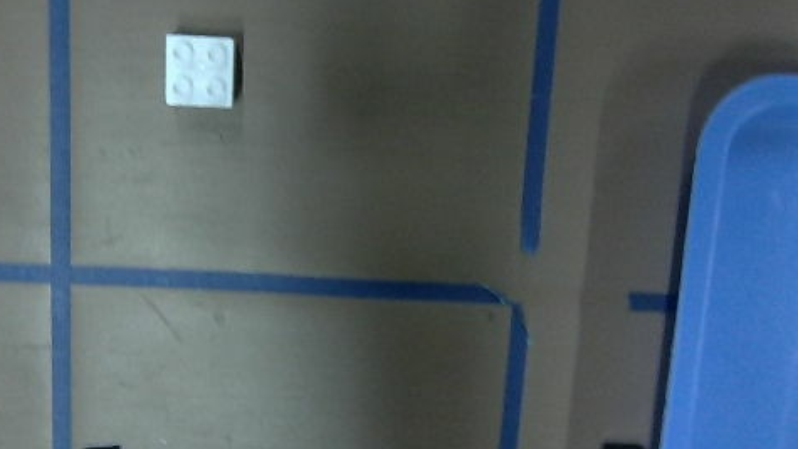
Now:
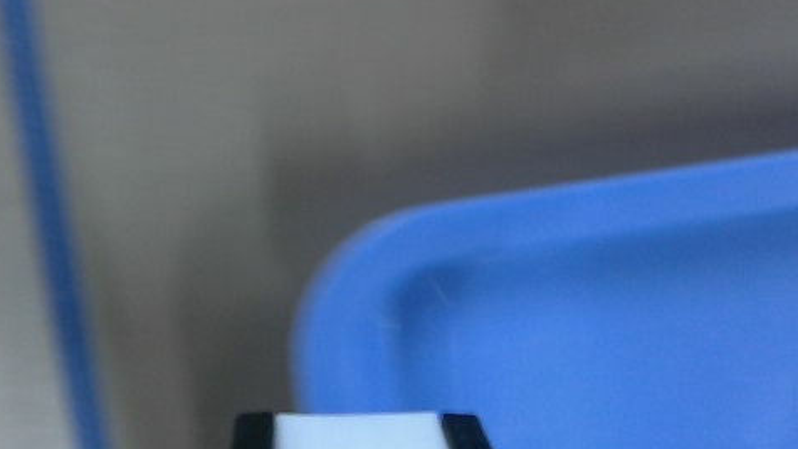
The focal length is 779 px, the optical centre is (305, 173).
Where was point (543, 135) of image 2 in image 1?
out of view
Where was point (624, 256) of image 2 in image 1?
out of view
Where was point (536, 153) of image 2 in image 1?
out of view
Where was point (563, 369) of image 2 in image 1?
out of view
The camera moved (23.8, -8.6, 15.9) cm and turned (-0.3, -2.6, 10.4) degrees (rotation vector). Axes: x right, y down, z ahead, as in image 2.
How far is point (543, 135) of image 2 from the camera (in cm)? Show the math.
Match in image 1: out of view, so can't triangulate
Depth by eye: about 21.7 cm
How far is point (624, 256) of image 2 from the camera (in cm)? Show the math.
Match in image 1: out of view, so can't triangulate
Depth by eye: about 22.2 cm
